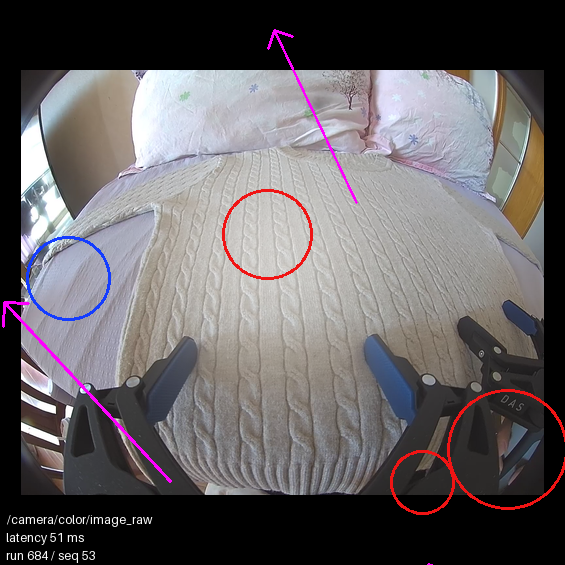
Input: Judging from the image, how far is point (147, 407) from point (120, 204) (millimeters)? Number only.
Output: 328
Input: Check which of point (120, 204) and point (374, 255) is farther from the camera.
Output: point (120, 204)
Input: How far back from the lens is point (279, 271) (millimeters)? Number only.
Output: 142
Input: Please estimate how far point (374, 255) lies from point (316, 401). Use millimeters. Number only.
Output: 121
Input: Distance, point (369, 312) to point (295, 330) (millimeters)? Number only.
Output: 50
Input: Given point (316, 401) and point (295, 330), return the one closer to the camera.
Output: point (316, 401)
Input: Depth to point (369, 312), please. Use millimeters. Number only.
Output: 122
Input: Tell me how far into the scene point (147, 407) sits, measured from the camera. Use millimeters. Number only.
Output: 52
